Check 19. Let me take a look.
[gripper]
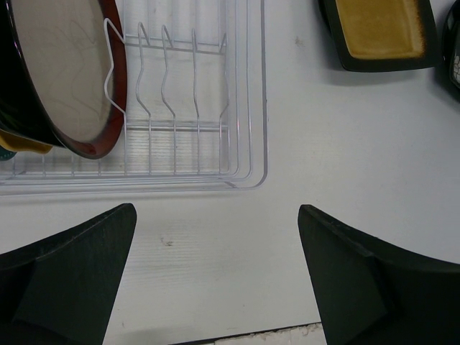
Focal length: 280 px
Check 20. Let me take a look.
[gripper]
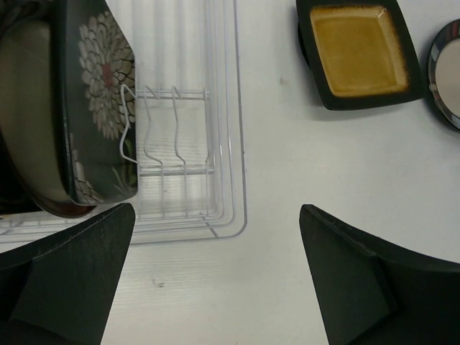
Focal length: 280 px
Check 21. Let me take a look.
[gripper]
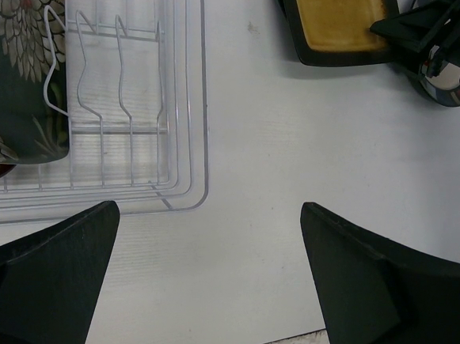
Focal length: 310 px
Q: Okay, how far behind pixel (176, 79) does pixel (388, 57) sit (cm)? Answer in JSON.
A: {"answer_cm": 6.9}
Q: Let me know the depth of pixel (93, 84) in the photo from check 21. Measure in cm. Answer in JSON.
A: {"answer_cm": 33.8}
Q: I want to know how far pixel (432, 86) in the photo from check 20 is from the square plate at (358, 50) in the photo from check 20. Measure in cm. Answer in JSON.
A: {"answer_cm": 15.6}
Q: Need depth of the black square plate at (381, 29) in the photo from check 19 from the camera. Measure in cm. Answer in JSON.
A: {"answer_cm": 43.9}
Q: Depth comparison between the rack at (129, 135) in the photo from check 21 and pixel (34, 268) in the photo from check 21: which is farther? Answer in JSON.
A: {"answer": "rack at (129, 135) in the photo from check 21"}
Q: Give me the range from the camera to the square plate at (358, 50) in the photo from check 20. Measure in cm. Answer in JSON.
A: {"answer_cm": 45.5}
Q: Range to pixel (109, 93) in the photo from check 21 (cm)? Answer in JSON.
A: {"answer_cm": 34.5}
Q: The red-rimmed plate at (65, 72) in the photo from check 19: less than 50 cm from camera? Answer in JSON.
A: {"answer": true}
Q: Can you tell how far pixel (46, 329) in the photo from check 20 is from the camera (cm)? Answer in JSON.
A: {"answer_cm": 7.9}
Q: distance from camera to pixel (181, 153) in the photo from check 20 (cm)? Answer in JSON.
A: {"answer_cm": 40.5}
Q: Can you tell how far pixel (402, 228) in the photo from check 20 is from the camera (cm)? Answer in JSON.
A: {"answer_cm": 48.4}
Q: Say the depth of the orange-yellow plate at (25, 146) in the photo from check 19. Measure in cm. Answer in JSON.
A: {"answer_cm": 22.7}
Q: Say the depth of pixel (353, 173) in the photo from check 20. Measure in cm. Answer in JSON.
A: {"answer_cm": 46.8}
